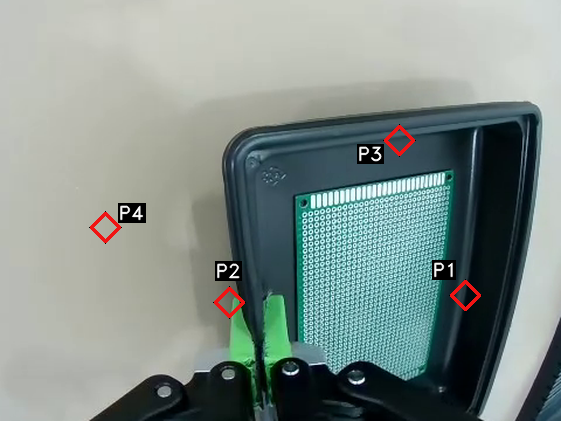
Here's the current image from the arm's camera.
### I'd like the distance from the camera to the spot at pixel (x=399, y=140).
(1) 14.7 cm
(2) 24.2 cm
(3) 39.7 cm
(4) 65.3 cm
1

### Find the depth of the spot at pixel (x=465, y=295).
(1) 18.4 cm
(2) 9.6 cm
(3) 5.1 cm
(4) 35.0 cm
1

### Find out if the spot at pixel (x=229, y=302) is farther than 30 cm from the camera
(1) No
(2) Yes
1

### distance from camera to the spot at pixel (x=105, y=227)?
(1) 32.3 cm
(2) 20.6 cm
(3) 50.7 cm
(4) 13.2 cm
4

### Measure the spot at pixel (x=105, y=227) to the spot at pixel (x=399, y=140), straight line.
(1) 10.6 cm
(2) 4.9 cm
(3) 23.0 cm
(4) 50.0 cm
1

